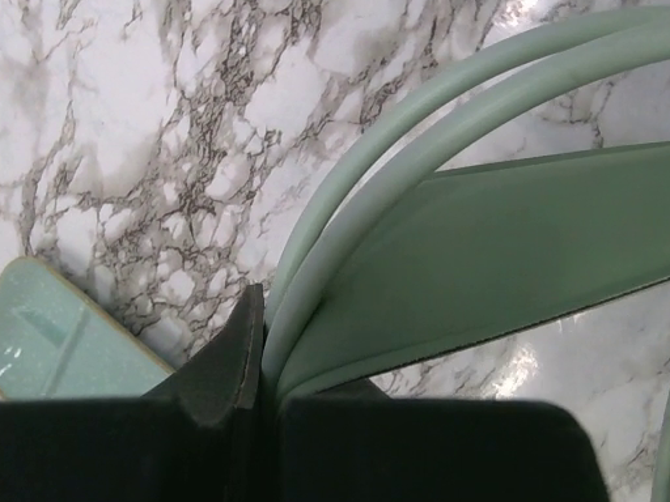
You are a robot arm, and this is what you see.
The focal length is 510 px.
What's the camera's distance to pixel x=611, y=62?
0.077 m
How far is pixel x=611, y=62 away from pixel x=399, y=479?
0.072 m
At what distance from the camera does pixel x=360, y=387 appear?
0.079 m
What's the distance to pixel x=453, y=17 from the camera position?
0.283 m
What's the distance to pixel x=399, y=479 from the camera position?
0.032 m
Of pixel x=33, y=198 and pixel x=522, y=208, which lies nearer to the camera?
Pixel x=522, y=208
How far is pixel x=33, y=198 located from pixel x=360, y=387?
0.409 m
